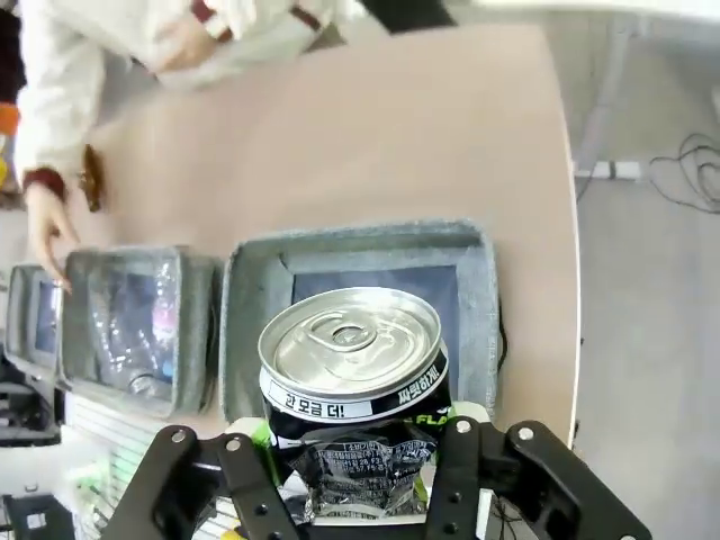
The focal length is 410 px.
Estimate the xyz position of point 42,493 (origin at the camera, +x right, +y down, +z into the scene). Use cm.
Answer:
(-73.6, 49.5, 64.1)

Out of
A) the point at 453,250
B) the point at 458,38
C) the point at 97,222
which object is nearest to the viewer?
the point at 453,250

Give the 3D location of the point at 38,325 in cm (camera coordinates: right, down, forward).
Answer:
(-74.5, 10.8, 73.5)

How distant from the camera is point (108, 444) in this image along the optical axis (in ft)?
2.556

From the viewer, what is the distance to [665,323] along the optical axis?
3.398 feet

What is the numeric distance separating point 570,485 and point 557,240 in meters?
0.371

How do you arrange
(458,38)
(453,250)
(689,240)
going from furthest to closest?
(689,240) > (458,38) > (453,250)

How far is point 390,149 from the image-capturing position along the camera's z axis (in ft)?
1.612

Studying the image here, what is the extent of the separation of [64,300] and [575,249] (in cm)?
72.9

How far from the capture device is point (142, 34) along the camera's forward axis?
520 mm

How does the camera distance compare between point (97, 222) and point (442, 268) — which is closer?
point (442, 268)

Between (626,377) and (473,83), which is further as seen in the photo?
(626,377)

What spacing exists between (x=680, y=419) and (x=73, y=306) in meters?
1.592

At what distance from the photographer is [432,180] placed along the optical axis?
0.464m

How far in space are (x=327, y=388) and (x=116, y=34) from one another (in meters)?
0.710

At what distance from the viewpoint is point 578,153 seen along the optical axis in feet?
3.608

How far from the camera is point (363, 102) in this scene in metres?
0.518

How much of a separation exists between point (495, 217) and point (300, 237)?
212mm

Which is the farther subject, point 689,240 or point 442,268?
point 689,240

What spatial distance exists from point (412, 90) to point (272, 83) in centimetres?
23.4

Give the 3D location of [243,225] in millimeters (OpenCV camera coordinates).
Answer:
(-164, -75, 553)

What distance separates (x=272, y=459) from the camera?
0.108m

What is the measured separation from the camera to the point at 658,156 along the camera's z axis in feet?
3.641
